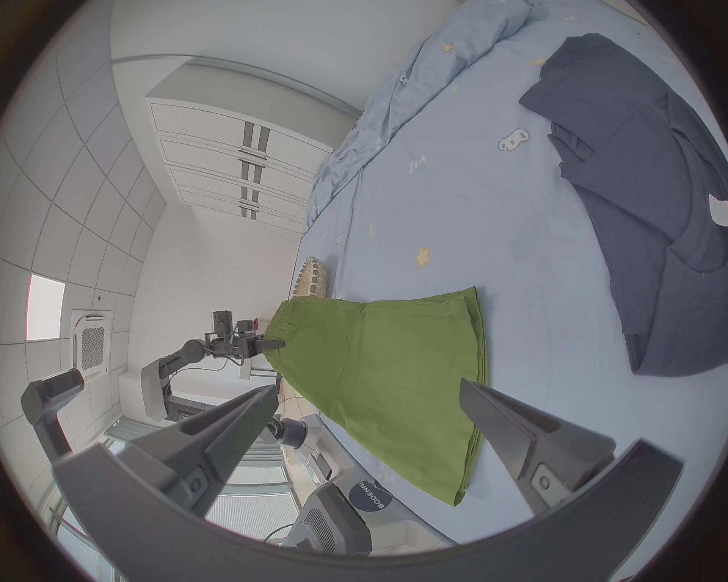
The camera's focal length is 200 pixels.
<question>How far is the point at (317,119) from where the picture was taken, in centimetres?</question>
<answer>The point at (317,119) has a depth from the camera of 113.6 cm.</answer>
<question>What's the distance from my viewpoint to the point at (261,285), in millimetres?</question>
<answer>The depth of the point at (261,285) is 3011 mm.</answer>
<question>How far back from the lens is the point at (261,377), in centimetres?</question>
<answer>Seen from the camera, the point at (261,377) lies at a depth of 329.3 cm.</answer>
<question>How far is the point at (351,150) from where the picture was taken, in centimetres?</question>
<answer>From where the picture was taken, the point at (351,150) is about 68.5 cm away.</answer>
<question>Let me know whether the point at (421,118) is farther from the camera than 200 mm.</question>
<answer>yes</answer>
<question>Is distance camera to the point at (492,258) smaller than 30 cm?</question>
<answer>yes</answer>
